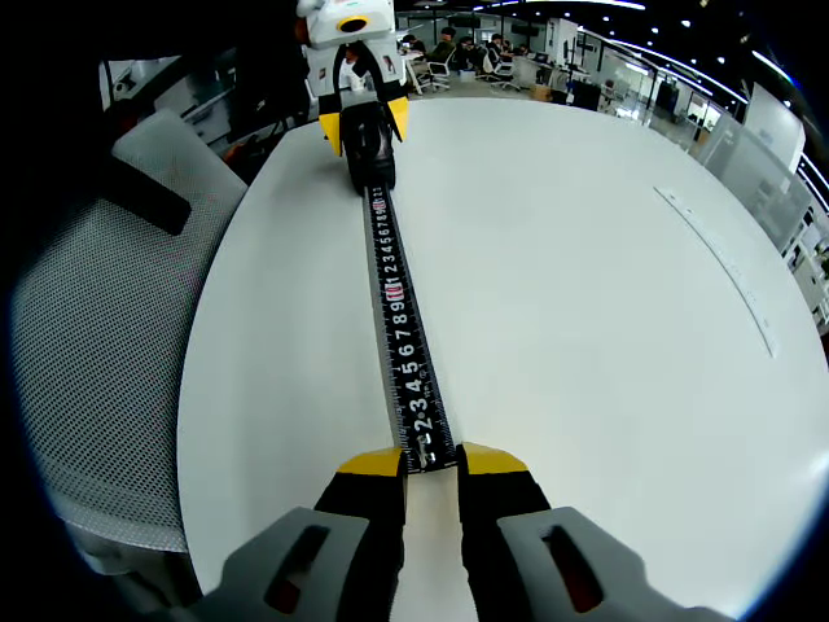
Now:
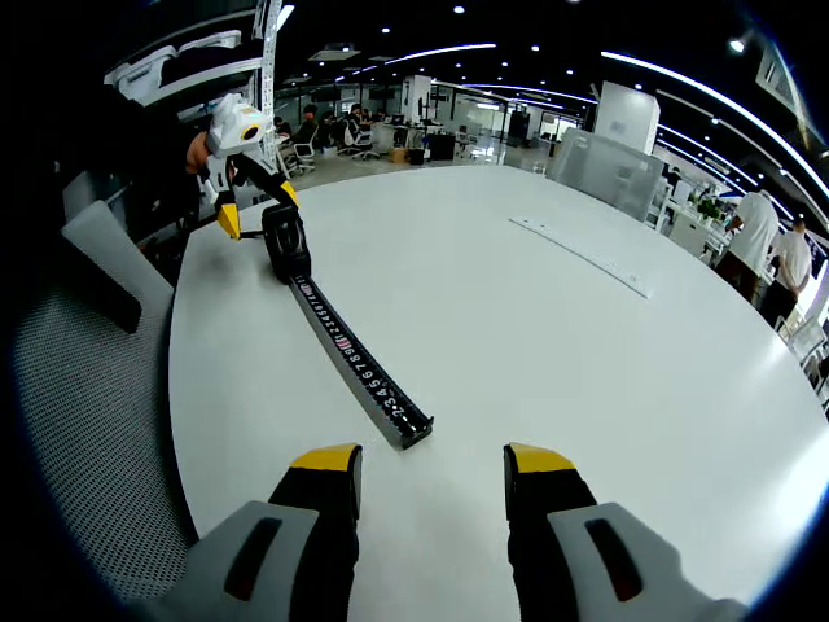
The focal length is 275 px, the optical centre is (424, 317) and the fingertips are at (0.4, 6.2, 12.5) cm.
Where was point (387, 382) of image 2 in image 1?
[422, 355]
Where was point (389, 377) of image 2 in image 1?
[427, 350]
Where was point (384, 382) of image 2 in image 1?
[418, 353]
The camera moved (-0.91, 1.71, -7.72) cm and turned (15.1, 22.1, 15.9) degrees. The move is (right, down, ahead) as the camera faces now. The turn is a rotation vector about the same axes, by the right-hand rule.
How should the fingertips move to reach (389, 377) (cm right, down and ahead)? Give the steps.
Match in image 1: (427, 350)
Lens distortion: small
Corrected for the turn = (427, 350) rotated by (-15.1, -22.1, -15.9) degrees = (335, 447)
Shift in y = 447 - 377 = 70 px
Pixels from centre = 447 - 317 = 130 px
Depth = (focal length * move down - pixels from centre * move ahead) / shift = (275 * 1.71 - 130 * (-7.72)) / 70 = (470.25 - (-1003.6)) / 70 = 1473.85 / 70 = 21.1 cm
Right of the camera ~ -2.8 cm
Down from the camera ~ 4.7 cm
From the fingertips = (right, down, depth) - fingertips = (-2.8, 4.7, 21.1) - (0.4, 6.2, 12.5) = (-3.2, -1.5, 8.6) cm
Between the fingers? no
